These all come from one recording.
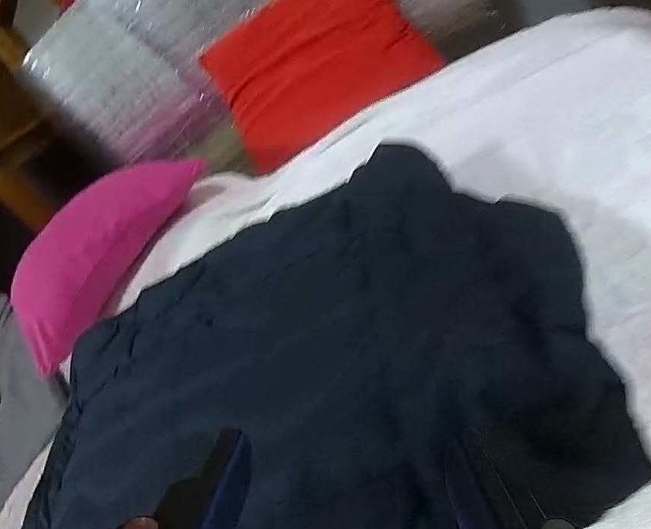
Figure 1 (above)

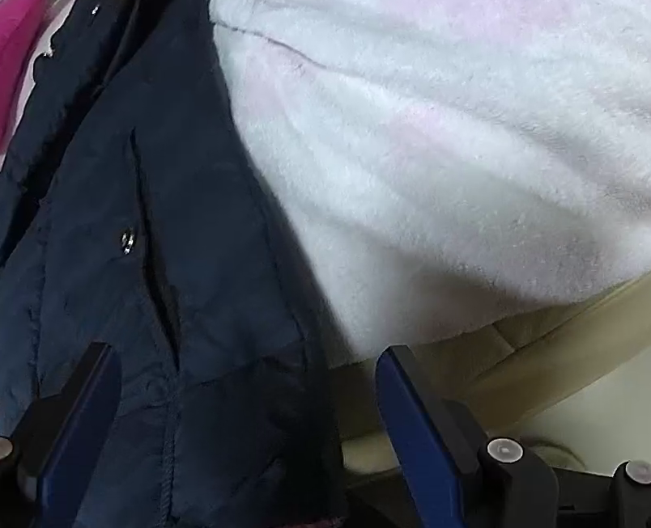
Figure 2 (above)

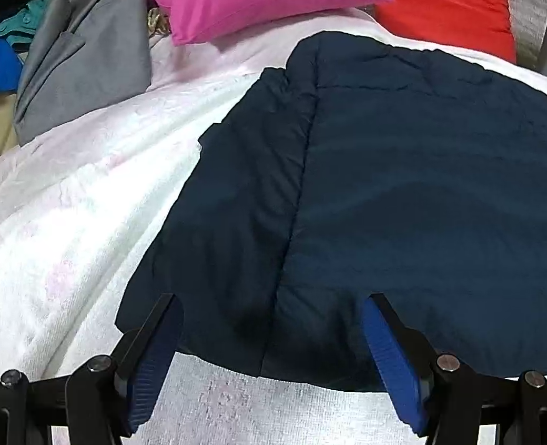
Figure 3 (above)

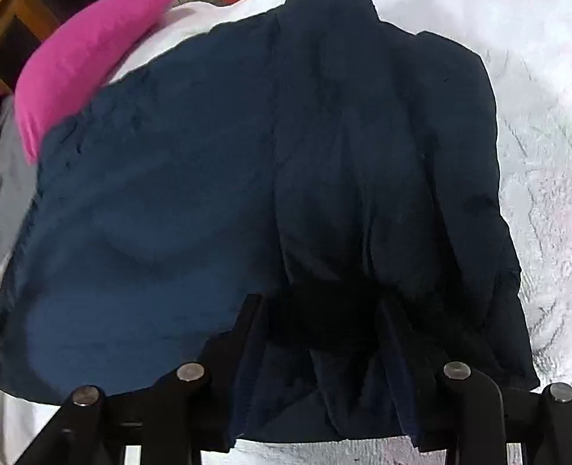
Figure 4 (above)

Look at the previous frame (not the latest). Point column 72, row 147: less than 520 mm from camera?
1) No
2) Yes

2)

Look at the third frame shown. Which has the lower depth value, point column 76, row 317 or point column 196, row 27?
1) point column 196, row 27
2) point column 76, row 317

2)

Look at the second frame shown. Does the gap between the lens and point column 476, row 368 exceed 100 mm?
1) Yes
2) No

1)

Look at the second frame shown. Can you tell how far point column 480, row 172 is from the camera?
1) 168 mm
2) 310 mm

1)

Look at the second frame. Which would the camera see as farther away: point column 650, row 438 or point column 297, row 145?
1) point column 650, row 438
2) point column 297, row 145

1)

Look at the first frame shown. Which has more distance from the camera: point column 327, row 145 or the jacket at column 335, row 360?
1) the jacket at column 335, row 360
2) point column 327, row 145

2)

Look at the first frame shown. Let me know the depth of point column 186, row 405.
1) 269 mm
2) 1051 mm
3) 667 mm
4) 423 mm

1)

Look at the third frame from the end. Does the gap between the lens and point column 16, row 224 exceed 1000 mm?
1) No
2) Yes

1)

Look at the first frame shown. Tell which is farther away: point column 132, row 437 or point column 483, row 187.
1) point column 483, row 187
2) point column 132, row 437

1)

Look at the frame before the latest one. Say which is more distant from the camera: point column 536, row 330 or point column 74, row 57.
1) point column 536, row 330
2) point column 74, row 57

2)

